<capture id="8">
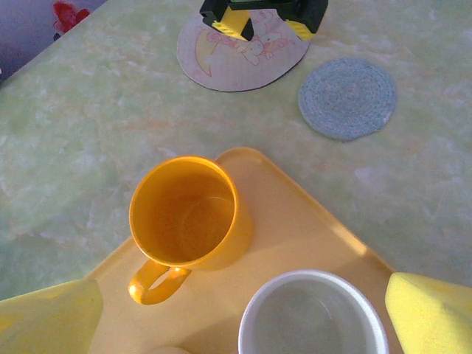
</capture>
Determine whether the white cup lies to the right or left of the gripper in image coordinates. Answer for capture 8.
Right.
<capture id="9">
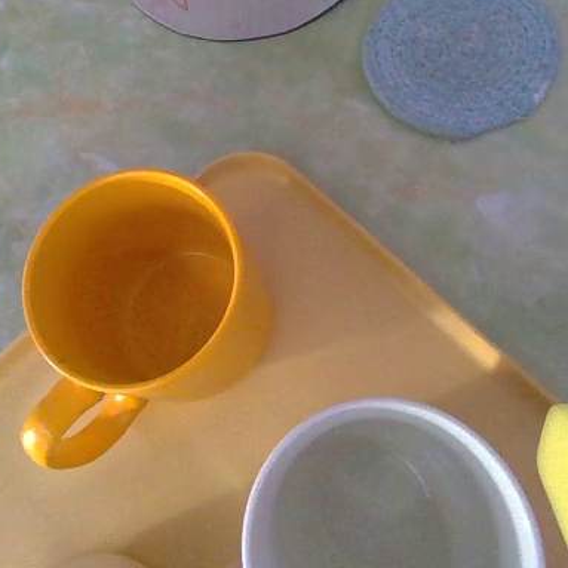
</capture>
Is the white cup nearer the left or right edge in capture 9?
Right.
